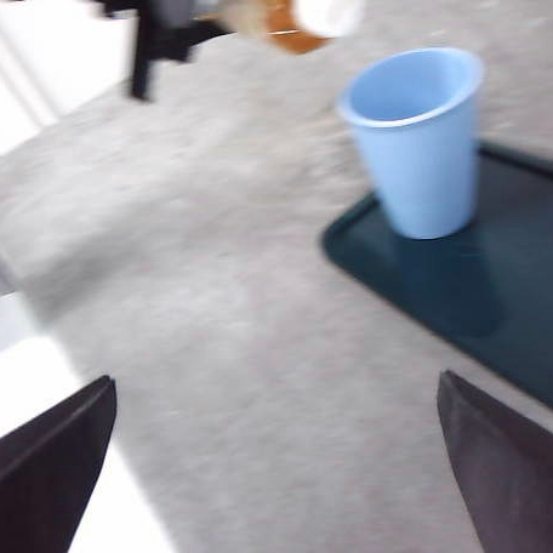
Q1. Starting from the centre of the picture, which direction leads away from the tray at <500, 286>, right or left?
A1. left

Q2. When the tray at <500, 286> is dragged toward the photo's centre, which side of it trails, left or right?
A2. right

